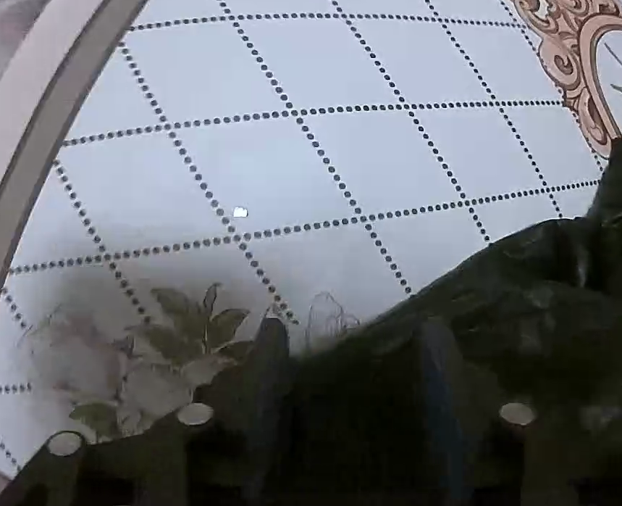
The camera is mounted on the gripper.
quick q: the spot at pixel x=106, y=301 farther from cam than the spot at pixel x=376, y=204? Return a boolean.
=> false
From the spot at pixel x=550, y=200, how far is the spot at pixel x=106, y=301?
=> approx. 27 cm
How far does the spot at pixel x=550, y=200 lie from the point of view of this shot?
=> approx. 26 cm
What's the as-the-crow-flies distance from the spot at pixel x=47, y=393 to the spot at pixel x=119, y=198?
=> approx. 11 cm
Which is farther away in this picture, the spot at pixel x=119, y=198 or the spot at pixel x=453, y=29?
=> the spot at pixel x=453, y=29
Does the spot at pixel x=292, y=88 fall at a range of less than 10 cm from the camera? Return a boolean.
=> false
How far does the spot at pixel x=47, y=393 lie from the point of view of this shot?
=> approx. 19 cm
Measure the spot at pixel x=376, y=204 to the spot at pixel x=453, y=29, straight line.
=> approx. 13 cm
